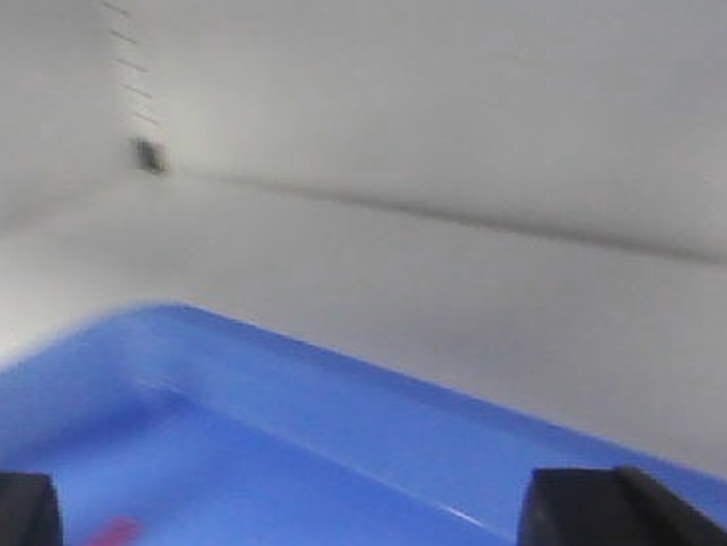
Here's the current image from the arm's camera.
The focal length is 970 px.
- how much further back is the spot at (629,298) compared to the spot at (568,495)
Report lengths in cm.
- 30.8 cm.
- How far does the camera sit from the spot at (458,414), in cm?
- 30.3 cm.
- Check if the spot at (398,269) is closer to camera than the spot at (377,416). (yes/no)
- No.
